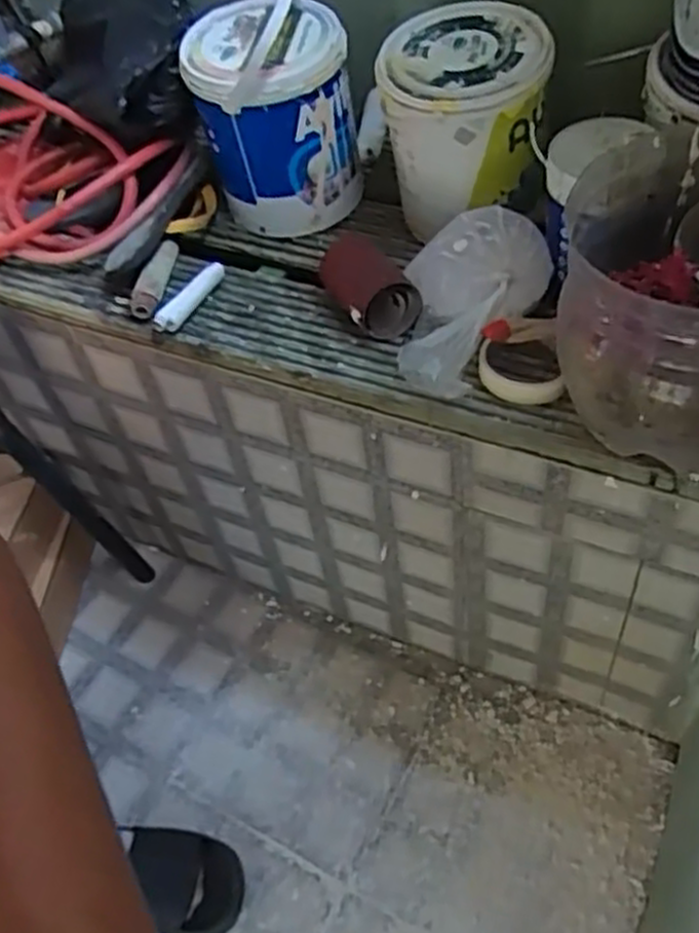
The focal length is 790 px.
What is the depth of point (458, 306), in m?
0.745
